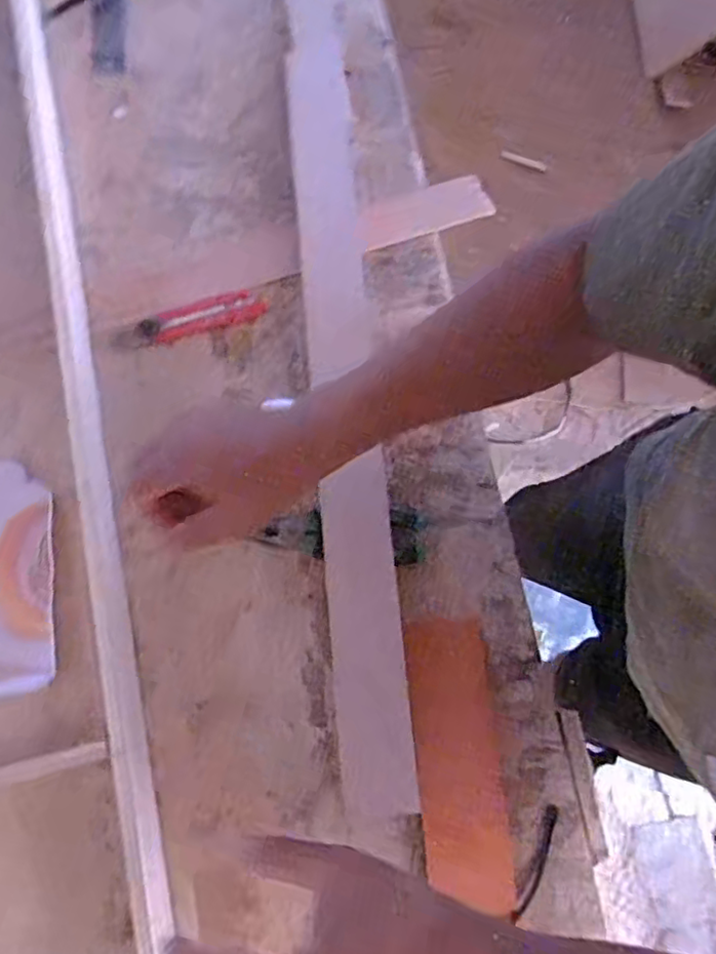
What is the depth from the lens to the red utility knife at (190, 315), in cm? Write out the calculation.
Edge pixels: (112, 342), (267, 300)
Real span across the line of sight ~ 16.9 cm
Span in the image = sqrt((267 - 112)**2 + (342 - 300)**2) = 161 px
Focal length ~ 650 px
Distance from the camera = focal length * real span / span in the image = 650 * 16.9 / 161 = 68.2 cm
